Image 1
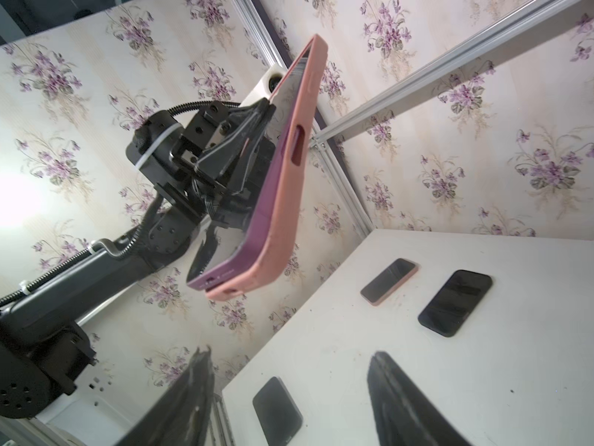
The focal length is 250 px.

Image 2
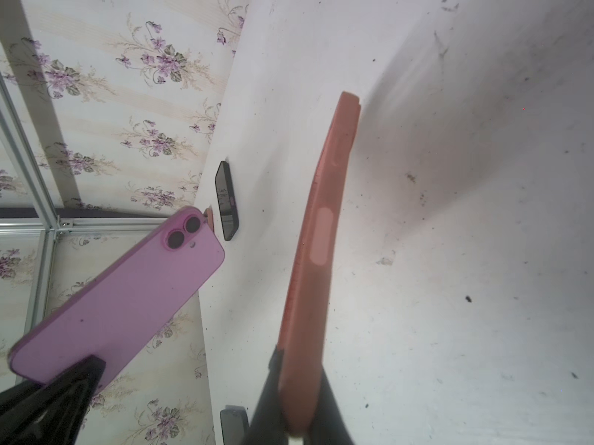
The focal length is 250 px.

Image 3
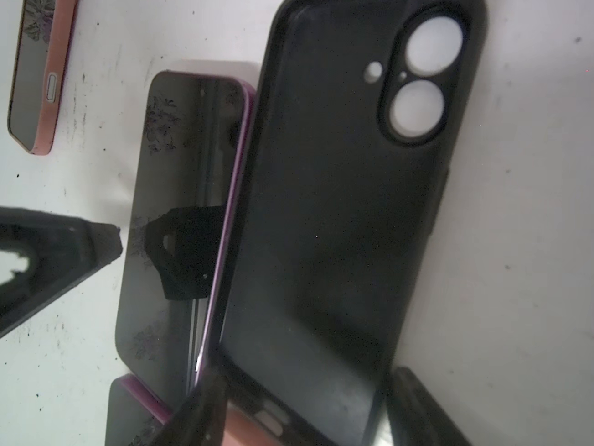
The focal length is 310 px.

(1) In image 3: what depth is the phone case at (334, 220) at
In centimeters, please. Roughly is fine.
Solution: roughly 11 cm
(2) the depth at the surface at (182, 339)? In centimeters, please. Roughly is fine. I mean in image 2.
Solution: roughly 77 cm
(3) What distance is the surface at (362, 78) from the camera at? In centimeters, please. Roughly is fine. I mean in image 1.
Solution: roughly 70 cm
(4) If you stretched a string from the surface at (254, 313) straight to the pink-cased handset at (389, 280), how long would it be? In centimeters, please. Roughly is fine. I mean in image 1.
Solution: roughly 43 cm
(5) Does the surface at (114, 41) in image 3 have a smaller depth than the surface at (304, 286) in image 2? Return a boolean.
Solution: false
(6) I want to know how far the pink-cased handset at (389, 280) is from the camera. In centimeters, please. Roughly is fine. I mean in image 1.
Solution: roughly 66 cm
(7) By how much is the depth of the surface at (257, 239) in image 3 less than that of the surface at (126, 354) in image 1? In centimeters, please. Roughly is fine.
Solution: 53 cm
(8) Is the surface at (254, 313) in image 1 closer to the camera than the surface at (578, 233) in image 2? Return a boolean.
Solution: false
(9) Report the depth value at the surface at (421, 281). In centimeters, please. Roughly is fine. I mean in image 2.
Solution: roughly 17 cm
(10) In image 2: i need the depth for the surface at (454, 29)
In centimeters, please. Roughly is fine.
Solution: roughly 15 cm
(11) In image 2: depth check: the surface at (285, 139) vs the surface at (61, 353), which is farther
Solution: the surface at (285, 139)
